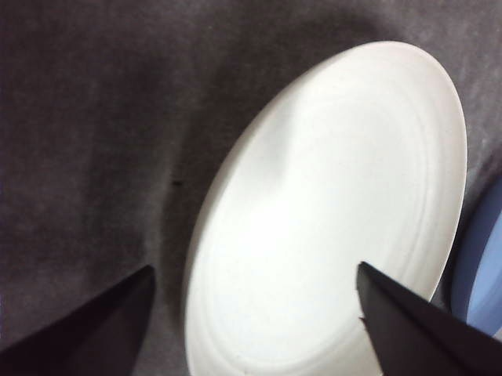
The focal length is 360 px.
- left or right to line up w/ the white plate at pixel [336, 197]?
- right
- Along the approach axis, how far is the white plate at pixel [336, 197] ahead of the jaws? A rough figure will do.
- about 8 cm
